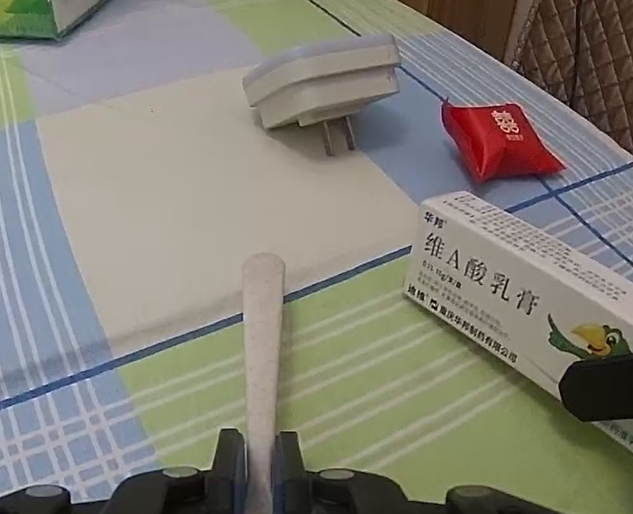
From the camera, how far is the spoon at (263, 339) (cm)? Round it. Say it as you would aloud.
twenty centimetres
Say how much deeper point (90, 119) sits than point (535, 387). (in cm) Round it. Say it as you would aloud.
ten centimetres
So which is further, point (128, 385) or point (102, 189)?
point (102, 189)
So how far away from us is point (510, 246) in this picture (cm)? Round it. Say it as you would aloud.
twenty centimetres
